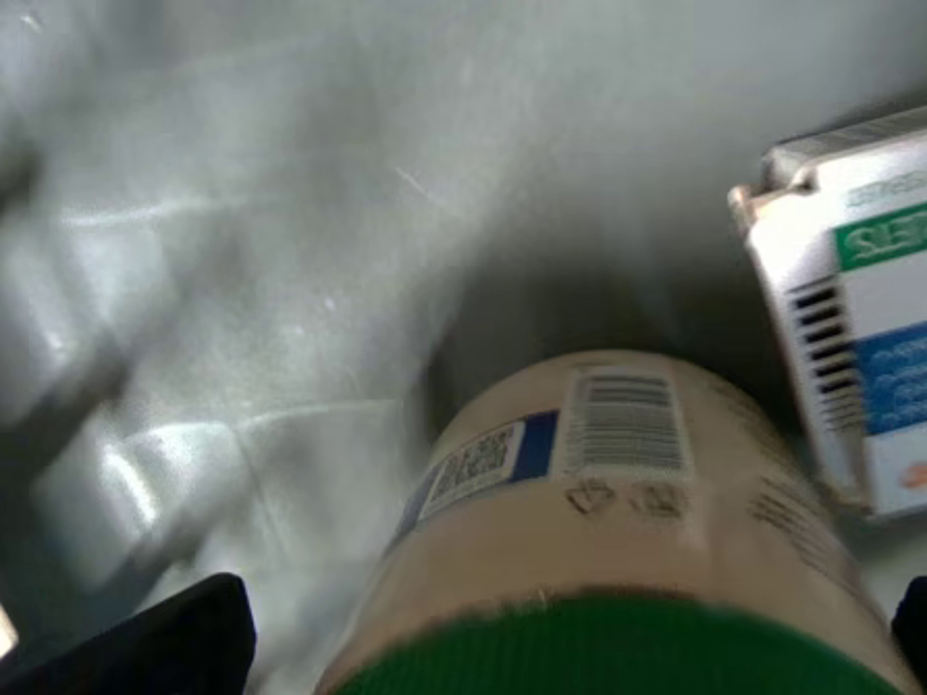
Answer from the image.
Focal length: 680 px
What's the horizontal offset of the green lid at (605, 668) from the tool tip in this view? Use a full sentence.
The horizontal offset in the image from the tool tip to the green lid at (605, 668) is 4 mm to the right.
